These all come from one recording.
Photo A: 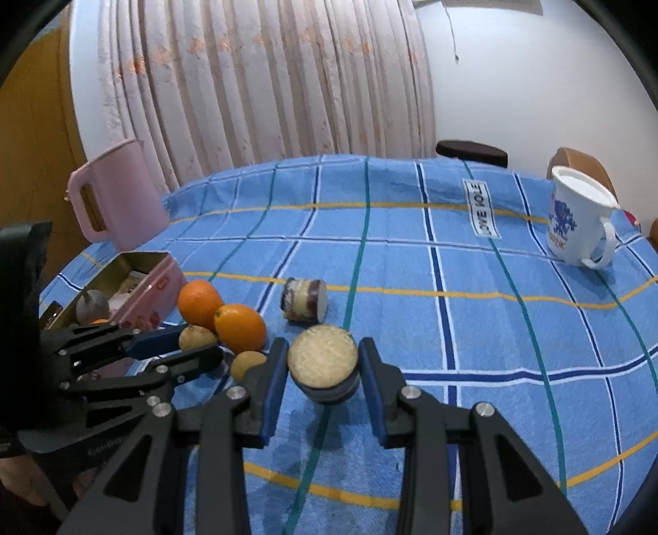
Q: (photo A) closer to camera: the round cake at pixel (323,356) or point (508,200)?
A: The round cake at pixel (323,356)
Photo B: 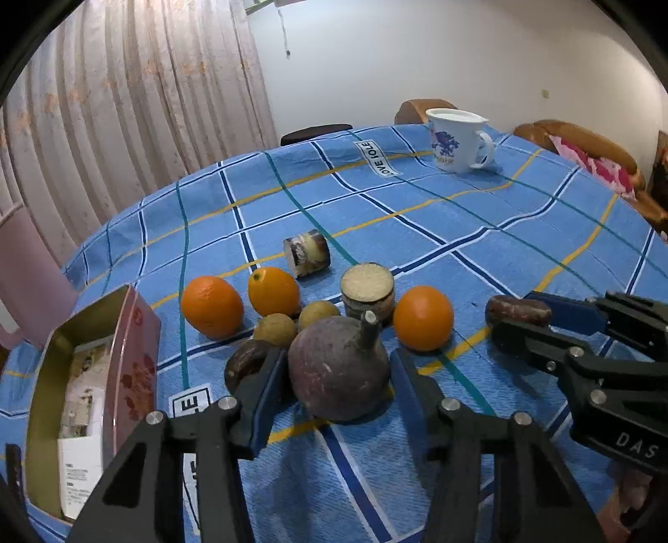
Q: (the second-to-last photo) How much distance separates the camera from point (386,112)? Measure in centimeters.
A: 157.9 centimetres
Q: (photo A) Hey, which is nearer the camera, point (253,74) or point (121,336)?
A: Point (121,336)
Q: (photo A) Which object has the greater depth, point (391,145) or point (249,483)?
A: Point (391,145)
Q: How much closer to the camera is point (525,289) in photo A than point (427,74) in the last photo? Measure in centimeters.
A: 149.5 centimetres
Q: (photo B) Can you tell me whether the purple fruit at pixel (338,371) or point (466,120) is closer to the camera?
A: The purple fruit at pixel (338,371)
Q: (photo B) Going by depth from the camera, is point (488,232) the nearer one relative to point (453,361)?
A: No
